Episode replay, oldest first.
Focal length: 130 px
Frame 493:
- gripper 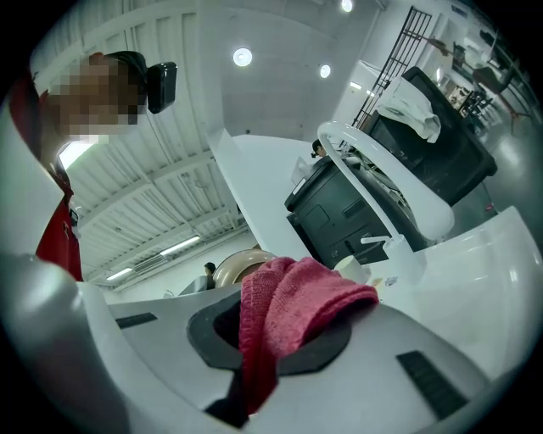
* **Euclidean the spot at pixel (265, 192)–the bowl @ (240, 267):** 3.0 feet
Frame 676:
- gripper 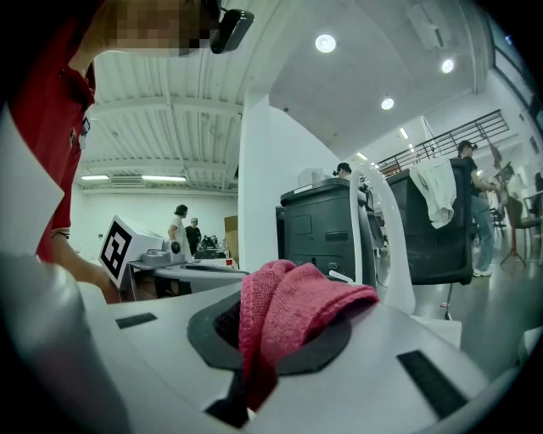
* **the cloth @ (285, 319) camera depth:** 0.2 feet
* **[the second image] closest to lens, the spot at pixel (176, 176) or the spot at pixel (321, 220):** the spot at pixel (321, 220)
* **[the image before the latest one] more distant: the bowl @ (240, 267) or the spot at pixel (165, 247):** the spot at pixel (165, 247)
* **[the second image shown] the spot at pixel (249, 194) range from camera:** 2.9 feet
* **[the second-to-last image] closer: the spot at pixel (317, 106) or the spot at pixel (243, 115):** the spot at pixel (243, 115)
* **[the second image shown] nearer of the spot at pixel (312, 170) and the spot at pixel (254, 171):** the spot at pixel (254, 171)
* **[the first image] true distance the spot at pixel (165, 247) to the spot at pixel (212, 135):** 12.0 feet
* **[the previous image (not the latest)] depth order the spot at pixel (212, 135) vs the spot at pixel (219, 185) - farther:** the spot at pixel (219, 185)
